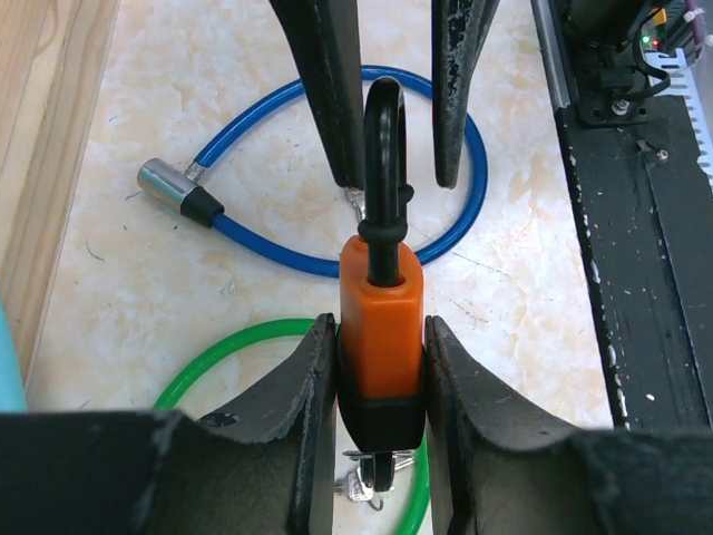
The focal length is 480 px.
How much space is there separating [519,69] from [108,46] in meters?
0.340

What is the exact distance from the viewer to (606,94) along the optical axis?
0.391 meters

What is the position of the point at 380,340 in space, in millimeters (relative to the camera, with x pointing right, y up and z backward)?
(5, -16, -105)

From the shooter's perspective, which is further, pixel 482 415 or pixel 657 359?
pixel 657 359

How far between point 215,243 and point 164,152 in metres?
0.085

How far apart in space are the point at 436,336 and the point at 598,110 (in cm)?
35.2

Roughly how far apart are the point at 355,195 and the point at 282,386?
0.287 m

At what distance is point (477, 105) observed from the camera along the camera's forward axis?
0.396m

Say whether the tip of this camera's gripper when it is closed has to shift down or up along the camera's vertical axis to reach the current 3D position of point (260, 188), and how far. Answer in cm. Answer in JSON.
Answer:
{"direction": "up", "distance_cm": 7.9}

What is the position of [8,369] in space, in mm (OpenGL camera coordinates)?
(-195, -57, -278)

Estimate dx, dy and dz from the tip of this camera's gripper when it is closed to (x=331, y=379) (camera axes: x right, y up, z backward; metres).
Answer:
(-0.014, -0.003, 0.053)

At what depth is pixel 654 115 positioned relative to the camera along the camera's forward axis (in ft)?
1.286

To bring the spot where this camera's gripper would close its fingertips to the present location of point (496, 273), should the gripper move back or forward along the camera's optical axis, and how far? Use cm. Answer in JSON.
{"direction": "forward", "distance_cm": 21.0}

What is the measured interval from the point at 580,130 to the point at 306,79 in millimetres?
359

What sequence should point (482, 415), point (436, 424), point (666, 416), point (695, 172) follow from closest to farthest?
point (482, 415)
point (436, 424)
point (666, 416)
point (695, 172)

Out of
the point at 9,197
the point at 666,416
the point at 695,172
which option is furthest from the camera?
the point at 695,172

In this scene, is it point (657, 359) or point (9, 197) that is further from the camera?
point (657, 359)

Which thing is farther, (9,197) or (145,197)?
(145,197)

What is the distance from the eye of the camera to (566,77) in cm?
40.3

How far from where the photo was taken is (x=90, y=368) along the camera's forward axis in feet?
1.085

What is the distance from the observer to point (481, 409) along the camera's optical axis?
79mm

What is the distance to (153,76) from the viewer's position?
391mm

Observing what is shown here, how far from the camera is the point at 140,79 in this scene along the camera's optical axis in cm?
39.0

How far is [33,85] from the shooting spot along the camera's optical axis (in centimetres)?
32.6

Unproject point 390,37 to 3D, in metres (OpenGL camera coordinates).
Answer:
(0.029, 0.197, -0.410)

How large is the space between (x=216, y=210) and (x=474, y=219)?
18.8 centimetres

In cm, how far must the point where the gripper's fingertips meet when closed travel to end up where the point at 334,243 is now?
21.6
